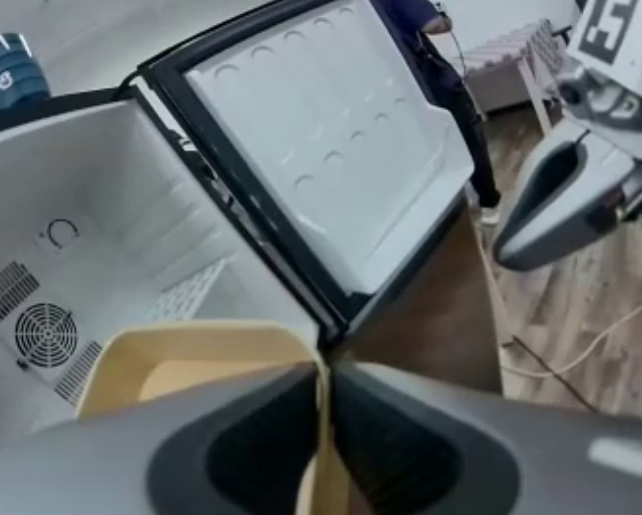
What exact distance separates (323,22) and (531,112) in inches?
105.48

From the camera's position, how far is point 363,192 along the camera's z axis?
45.3 centimetres

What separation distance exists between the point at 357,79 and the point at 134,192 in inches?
15.00

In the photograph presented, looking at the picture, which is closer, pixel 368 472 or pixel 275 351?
pixel 368 472

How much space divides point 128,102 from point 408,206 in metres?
0.455

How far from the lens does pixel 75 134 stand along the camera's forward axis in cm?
24.4

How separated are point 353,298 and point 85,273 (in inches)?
16.15

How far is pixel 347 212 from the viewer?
1.458 feet

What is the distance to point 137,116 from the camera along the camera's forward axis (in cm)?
30.2

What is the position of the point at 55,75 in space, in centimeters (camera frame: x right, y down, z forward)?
(-270.8, -175.5, 201.3)

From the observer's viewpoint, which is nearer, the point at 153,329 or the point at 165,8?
the point at 153,329

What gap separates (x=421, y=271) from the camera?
0.511 metres

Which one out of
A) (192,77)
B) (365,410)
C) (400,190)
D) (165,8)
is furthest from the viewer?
(165,8)

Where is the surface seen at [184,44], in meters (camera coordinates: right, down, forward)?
(-0.169, -0.258, 0.285)

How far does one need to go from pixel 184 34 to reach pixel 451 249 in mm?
3651

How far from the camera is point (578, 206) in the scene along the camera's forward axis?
0.439 feet

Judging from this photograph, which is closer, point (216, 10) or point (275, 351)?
point (275, 351)

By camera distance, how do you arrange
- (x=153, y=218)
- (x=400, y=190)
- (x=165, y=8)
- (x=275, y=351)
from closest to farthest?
(x=275, y=351) < (x=153, y=218) < (x=400, y=190) < (x=165, y=8)

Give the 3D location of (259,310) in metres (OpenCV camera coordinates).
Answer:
(-0.095, 0.083, 0.452)

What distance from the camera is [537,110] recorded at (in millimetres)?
1562

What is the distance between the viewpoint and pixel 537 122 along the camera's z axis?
194.6cm

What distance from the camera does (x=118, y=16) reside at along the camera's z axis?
6.996ft

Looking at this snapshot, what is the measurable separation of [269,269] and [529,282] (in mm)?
1282
